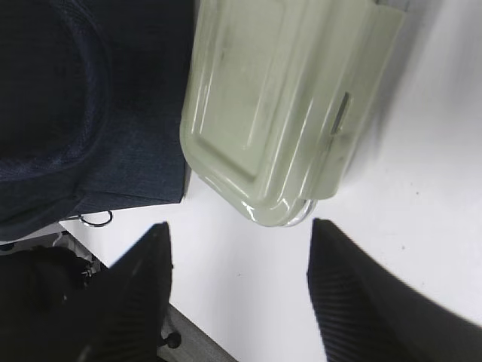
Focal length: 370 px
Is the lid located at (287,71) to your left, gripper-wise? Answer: no
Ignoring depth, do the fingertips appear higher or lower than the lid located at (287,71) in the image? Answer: In the image, the fingertips appear lower than the lid located at (287,71).
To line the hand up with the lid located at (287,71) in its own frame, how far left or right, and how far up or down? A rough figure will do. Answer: Shift 2 centimeters right and 4 centimeters up.
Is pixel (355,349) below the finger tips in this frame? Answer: Yes.
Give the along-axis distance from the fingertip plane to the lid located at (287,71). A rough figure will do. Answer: Close to 7 centimeters.
